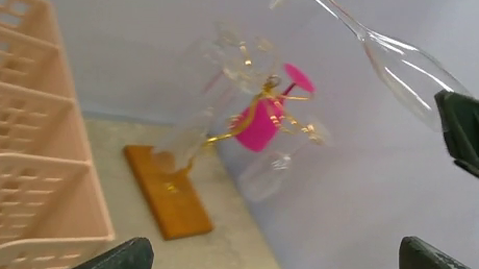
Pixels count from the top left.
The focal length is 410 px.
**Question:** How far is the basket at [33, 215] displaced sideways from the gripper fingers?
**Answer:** left 250 millimetres

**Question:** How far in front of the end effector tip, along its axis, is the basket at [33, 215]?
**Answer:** ~159 millimetres

